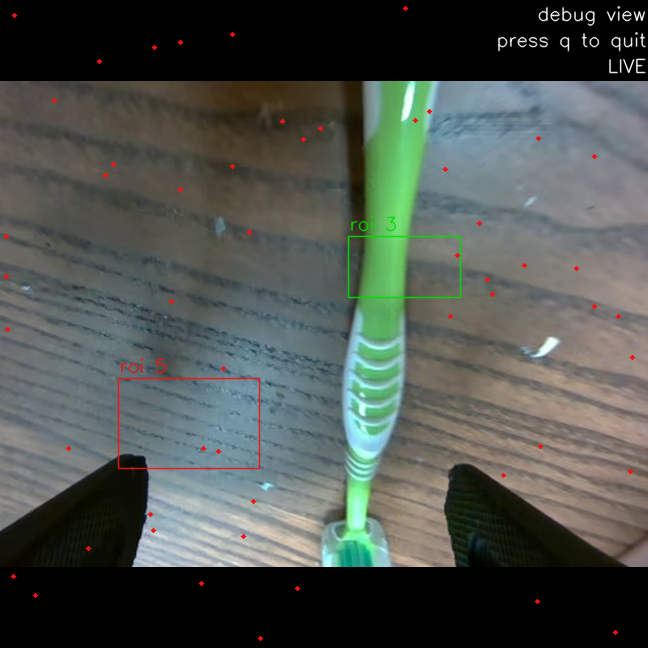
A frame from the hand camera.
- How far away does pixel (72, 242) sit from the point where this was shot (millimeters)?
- 90mm
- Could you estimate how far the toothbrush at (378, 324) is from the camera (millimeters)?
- 98mm
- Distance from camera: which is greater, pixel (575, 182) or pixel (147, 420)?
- pixel (147, 420)
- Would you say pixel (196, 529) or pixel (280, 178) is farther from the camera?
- pixel (196, 529)
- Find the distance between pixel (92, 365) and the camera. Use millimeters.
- 105mm
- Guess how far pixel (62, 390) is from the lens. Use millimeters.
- 109mm
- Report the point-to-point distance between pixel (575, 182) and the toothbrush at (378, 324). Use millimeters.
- 48mm
